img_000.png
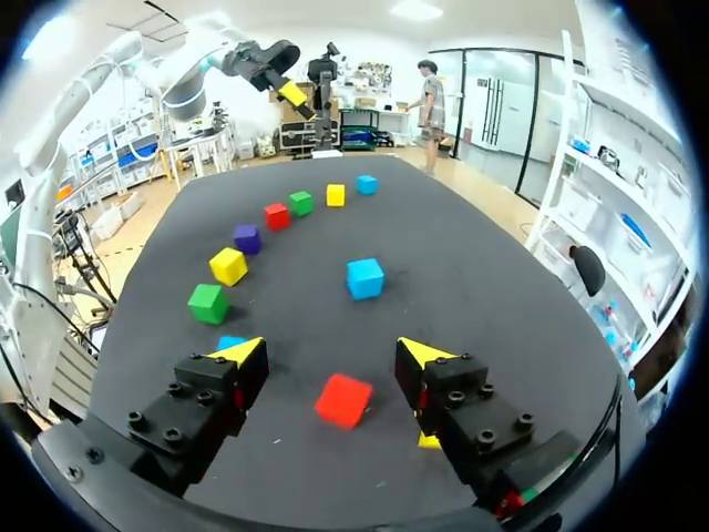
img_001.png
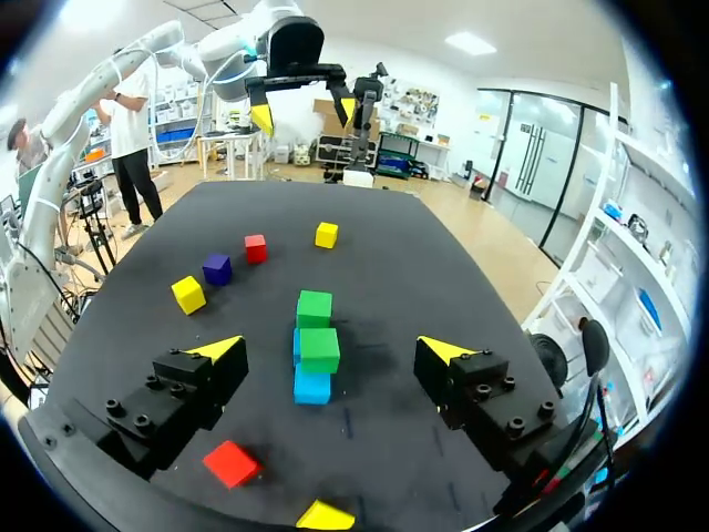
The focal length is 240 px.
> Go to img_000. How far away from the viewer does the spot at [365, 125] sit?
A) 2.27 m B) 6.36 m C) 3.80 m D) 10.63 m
C
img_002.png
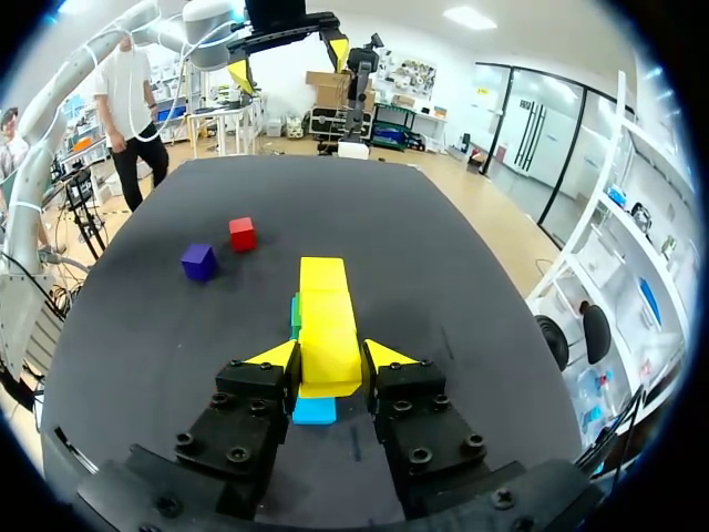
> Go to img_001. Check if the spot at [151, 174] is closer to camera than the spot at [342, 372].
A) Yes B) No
B
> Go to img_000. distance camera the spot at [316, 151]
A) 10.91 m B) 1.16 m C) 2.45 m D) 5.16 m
C
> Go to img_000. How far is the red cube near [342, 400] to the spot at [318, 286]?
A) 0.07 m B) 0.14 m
B
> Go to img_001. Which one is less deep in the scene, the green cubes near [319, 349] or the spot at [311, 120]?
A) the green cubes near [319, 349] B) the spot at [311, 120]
A
